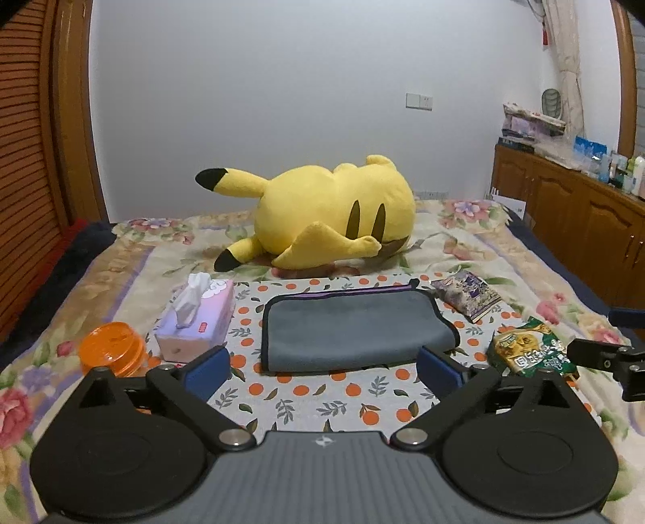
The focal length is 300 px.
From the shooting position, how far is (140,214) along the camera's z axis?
1.64m

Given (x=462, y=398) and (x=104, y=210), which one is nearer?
(x=462, y=398)

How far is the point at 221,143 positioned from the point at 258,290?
129.6cm

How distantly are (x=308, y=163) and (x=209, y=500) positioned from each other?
5.747ft

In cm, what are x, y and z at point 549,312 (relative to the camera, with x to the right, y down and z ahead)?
(51.6, 7.7, 54.6)

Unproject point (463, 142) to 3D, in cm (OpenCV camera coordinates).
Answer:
(88.6, -87.5, 163.3)

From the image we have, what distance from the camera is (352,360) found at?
0.42 m

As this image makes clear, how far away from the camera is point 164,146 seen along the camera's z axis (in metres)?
1.45

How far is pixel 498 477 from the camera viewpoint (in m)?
0.04

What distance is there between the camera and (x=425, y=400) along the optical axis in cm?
36.5

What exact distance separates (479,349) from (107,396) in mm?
496

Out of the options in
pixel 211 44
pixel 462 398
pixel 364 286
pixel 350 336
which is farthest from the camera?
pixel 211 44

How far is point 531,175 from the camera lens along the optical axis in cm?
136.2

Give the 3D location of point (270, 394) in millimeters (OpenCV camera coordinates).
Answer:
(-74, 154, 375)

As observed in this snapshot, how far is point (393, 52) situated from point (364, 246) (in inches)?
56.36

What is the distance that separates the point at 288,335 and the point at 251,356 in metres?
0.07

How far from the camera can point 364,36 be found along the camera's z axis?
1.26 metres

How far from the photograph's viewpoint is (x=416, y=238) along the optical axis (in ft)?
2.75

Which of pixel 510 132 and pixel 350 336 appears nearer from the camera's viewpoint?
pixel 350 336

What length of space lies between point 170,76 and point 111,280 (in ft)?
4.48

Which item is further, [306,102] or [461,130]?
[461,130]

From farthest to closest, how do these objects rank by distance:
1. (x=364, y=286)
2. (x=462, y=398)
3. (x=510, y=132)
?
(x=510, y=132) → (x=364, y=286) → (x=462, y=398)

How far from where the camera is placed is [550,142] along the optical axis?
1.23 metres
